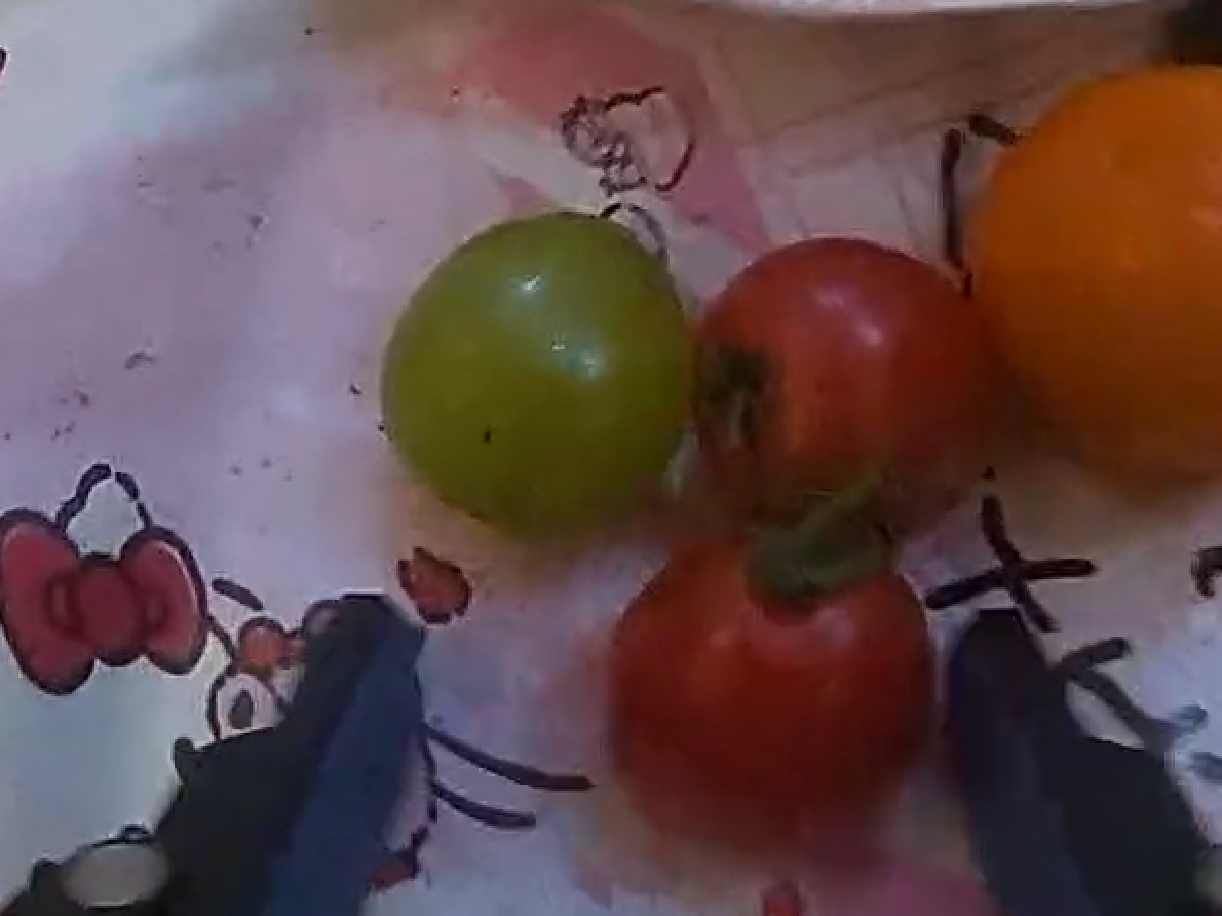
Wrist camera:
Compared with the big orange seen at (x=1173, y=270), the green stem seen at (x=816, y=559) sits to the left in the photo.
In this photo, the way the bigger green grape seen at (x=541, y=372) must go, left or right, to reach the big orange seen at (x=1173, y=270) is right.
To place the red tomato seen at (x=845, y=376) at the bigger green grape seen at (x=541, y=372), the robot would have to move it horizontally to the left in the image.
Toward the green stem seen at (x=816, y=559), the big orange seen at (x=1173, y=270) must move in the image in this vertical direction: down.
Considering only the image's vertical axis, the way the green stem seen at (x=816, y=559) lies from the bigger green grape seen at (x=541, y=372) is down.
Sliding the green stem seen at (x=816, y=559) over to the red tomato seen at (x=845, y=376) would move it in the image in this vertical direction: up.
